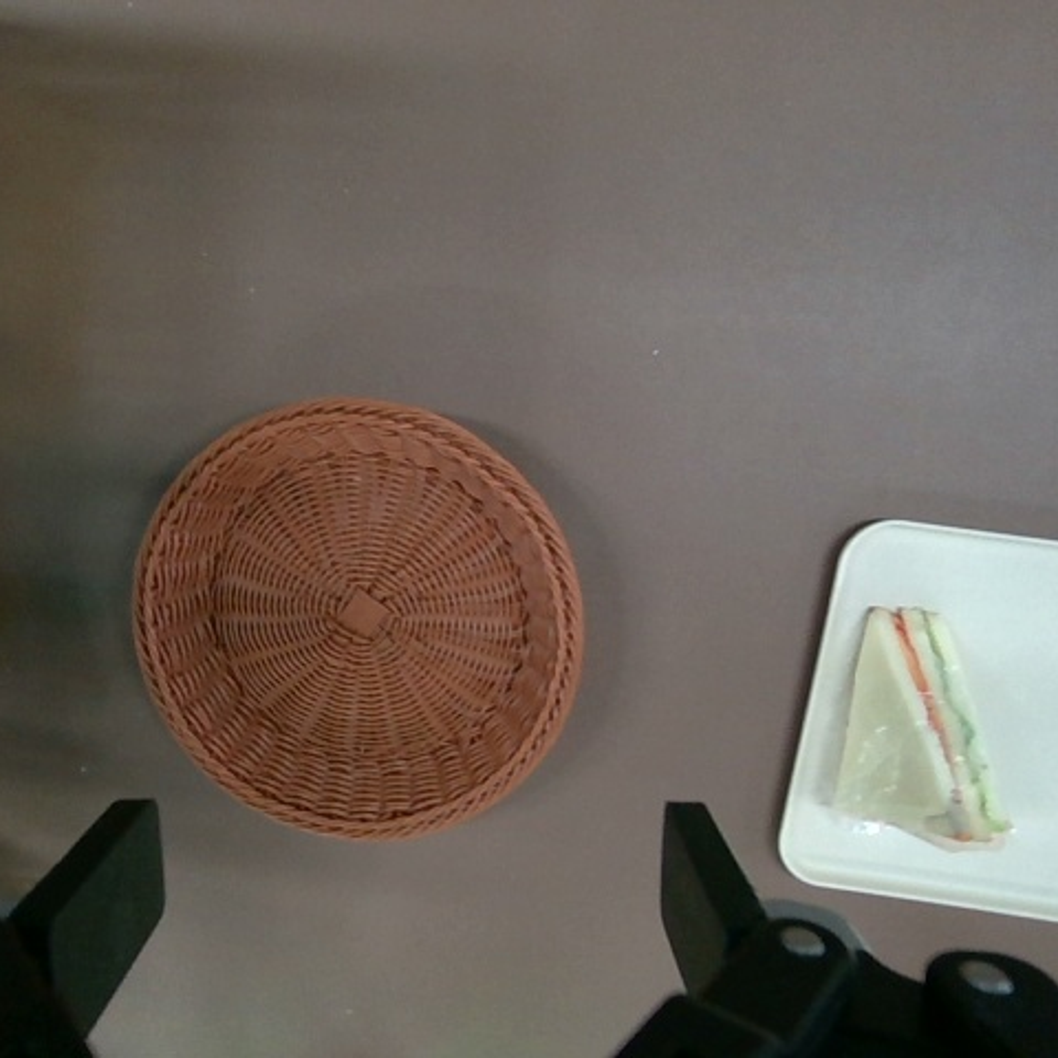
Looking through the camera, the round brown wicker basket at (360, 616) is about 58 cm away.
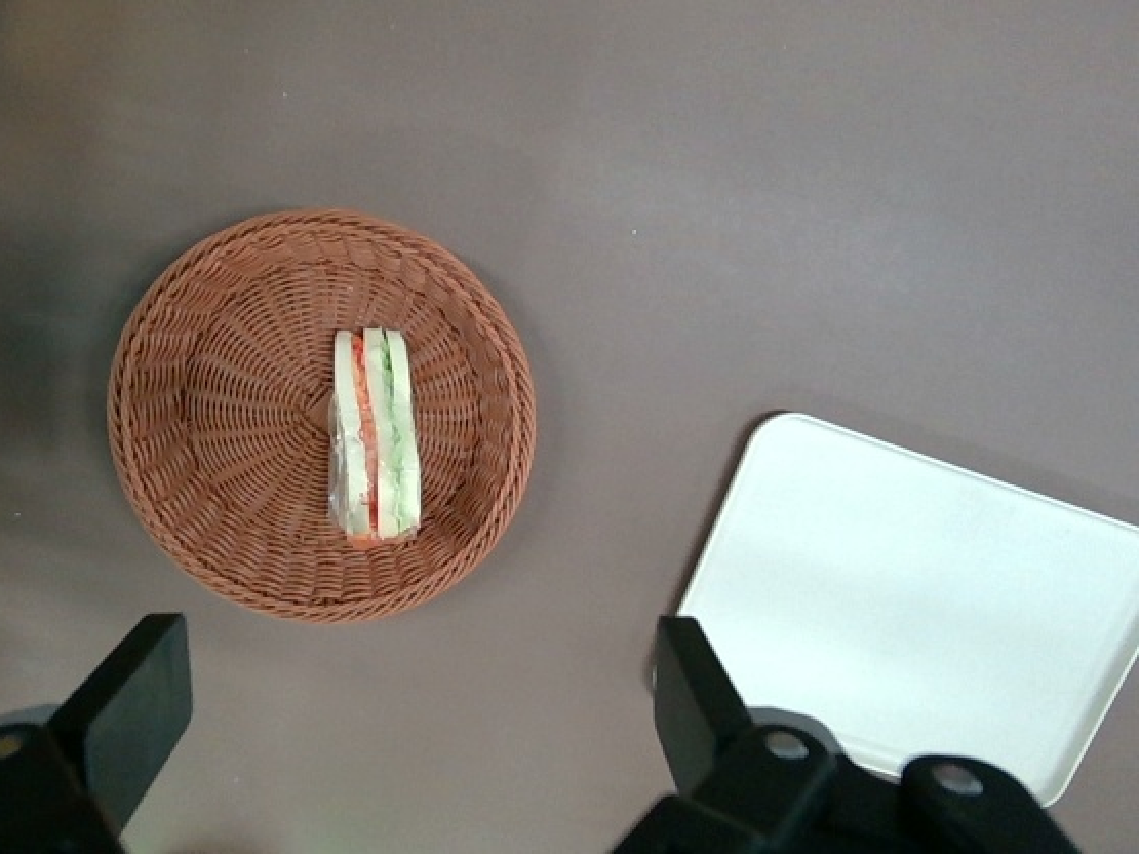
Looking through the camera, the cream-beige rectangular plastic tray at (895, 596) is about 64 cm away.
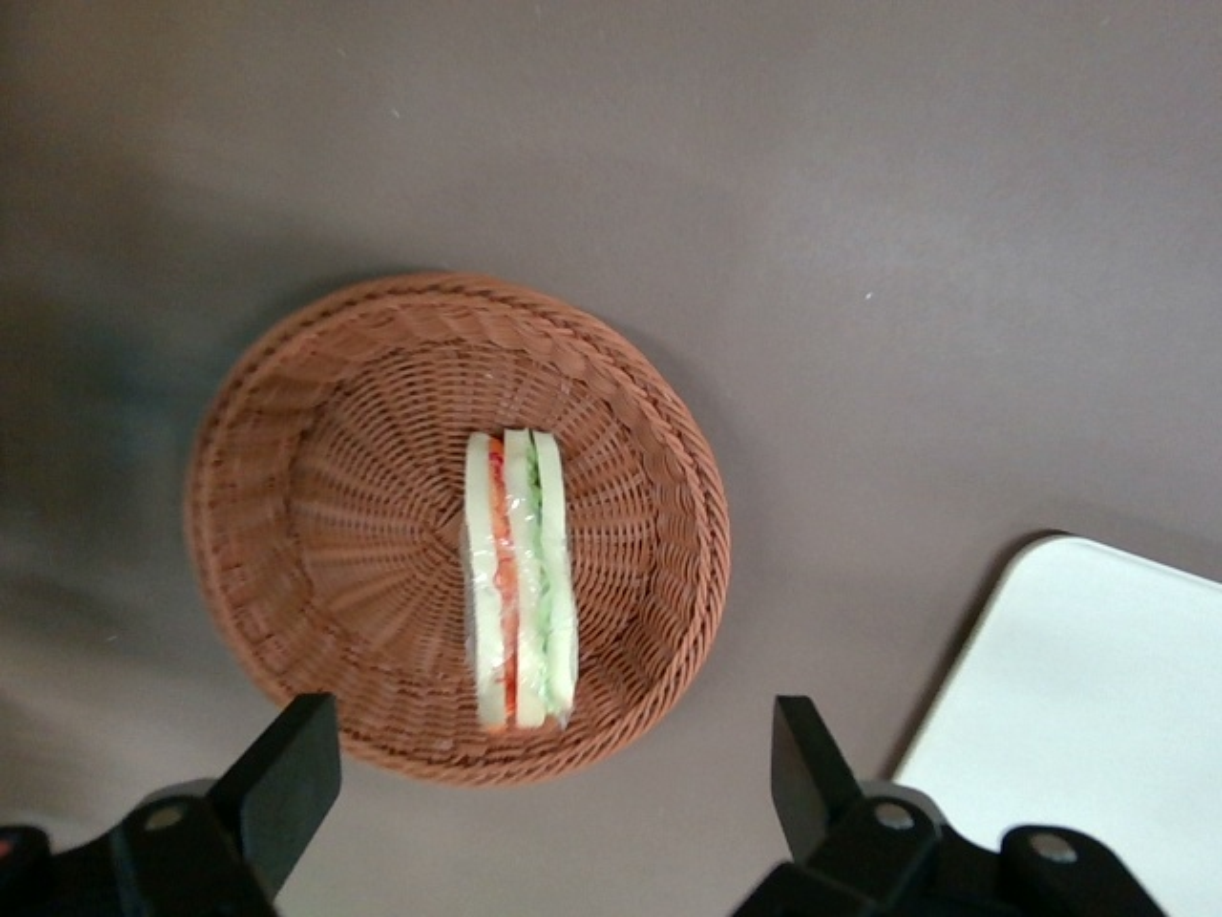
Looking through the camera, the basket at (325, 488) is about 43 cm away.
